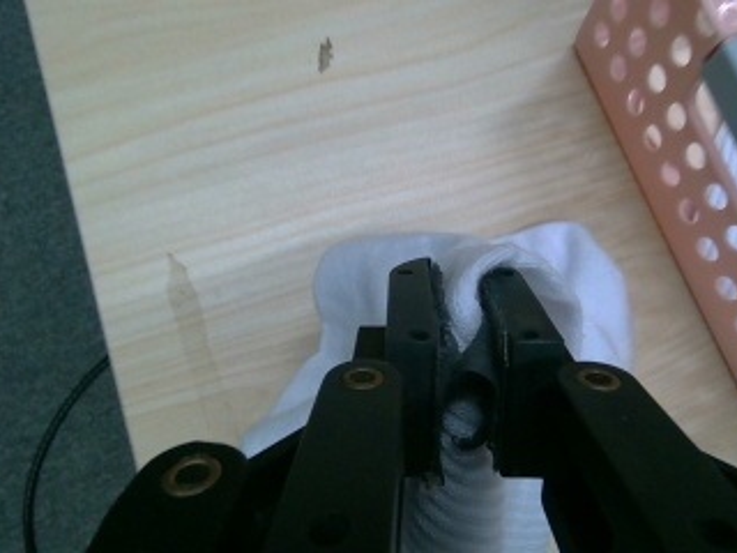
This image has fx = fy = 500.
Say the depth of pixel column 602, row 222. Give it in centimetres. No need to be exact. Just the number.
20
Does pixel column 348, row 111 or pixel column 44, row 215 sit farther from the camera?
pixel column 44, row 215
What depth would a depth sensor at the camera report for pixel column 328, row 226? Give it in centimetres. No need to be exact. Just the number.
20
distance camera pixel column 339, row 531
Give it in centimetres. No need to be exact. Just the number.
5
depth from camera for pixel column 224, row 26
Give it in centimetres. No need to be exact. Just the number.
22
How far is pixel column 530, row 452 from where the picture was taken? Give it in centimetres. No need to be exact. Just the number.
8
